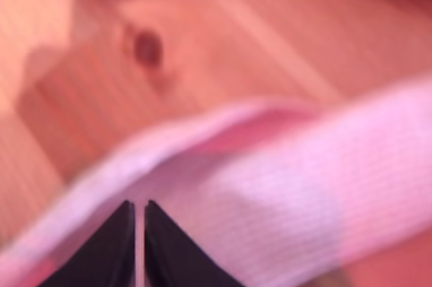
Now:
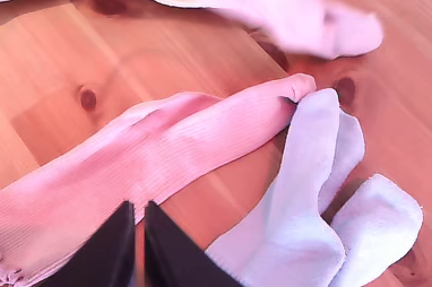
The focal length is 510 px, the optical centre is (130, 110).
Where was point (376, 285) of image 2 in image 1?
out of view
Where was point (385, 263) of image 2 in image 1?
out of view
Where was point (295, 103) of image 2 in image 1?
out of view
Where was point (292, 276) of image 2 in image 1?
out of view
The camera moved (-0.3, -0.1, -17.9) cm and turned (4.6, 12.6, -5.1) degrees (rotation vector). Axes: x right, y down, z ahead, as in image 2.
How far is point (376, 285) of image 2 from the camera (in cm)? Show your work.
In image 1: out of view, so can't triangulate
Estimated depth: about 31.3 cm
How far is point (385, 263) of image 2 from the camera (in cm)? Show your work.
In image 1: out of view, so can't triangulate
Estimated depth: about 30.7 cm
